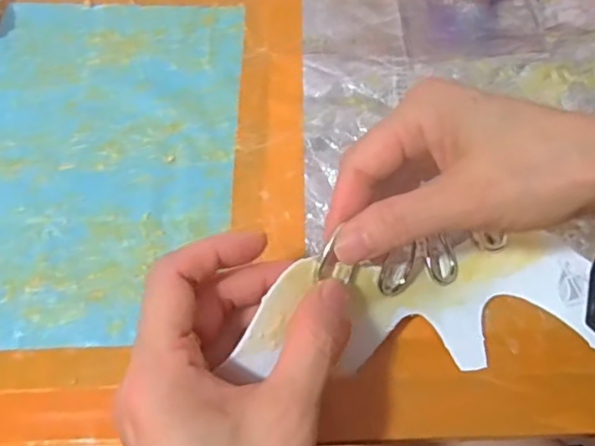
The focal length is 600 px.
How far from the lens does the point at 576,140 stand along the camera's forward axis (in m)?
0.224

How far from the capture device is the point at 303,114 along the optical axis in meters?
0.374

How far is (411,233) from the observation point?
0.247 m

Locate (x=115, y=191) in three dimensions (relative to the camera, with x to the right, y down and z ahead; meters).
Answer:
(-0.103, -0.020, 0.357)

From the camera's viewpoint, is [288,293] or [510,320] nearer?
[288,293]

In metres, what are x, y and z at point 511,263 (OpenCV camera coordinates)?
(0.116, 0.021, 0.324)

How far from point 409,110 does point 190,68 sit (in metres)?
0.203

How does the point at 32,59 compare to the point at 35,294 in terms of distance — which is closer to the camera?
the point at 35,294

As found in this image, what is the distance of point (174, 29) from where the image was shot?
16.32 inches

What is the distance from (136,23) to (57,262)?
0.591 feet

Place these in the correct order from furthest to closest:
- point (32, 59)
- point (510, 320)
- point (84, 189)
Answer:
point (32, 59)
point (84, 189)
point (510, 320)

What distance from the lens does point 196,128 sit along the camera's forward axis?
0.377 m

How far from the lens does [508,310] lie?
31.7 centimetres

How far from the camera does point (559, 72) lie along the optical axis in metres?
0.380

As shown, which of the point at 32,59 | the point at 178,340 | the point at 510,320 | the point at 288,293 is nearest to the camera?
the point at 178,340

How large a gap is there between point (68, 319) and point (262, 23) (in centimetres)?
22.7

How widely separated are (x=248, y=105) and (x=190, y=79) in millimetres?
44

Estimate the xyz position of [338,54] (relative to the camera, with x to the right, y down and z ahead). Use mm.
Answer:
(28, -115, 397)

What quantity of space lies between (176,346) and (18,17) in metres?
0.320

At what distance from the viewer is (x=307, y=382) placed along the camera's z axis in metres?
0.229

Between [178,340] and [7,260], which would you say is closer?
[178,340]

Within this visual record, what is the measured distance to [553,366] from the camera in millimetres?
304

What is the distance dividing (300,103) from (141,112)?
0.100 metres
